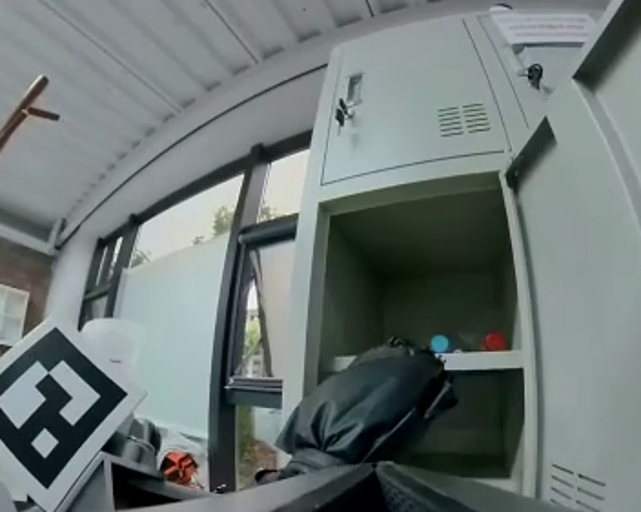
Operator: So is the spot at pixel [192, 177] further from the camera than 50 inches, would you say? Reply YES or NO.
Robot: YES.
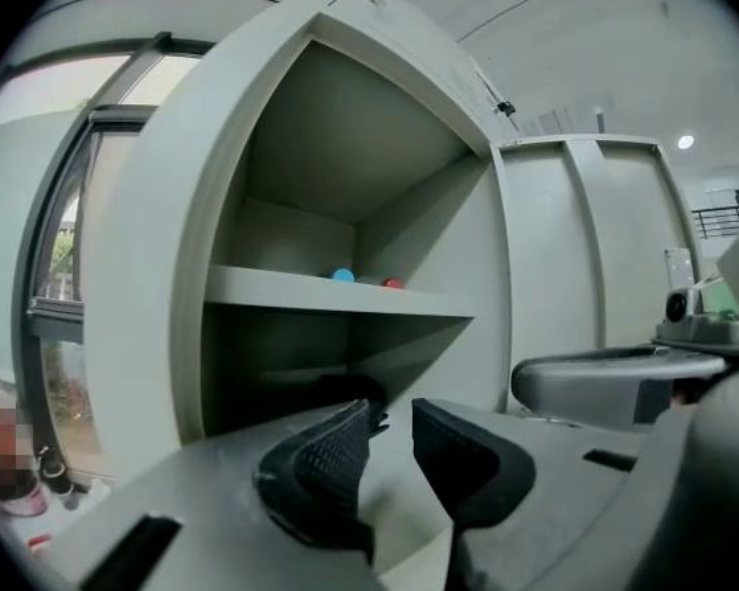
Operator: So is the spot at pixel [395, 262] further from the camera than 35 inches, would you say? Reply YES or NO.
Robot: NO.
